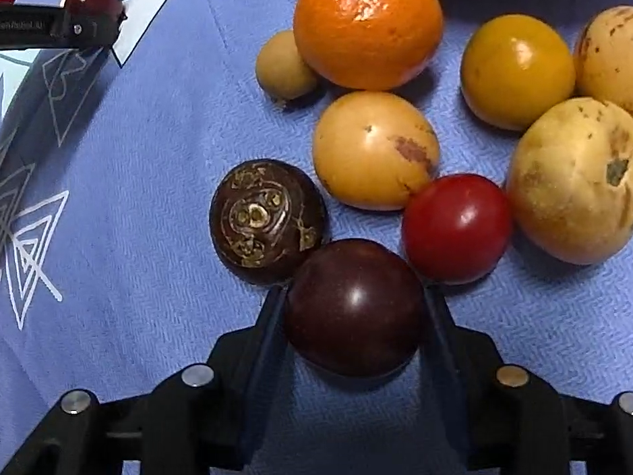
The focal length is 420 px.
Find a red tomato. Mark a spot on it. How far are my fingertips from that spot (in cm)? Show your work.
Where the fingertips would meet: at (356, 310), depth ≈ 12.9 cm
Red tomato: at (458, 222), depth ≈ 10.8 cm
Ahead = object depth - fingertip depth = 10.8 - 12.9 = -2.1 cm
Right of the fingertips ≈ 2.7 cm
Down from the fingertips ≈ -3.0 cm
Distance = √(ahead² + right² + down²) = √((-2.1)² + 2.7² + (-3.0)²) = 4.5 cm
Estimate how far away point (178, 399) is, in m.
0.067
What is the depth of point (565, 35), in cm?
14.2
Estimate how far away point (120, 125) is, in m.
0.191
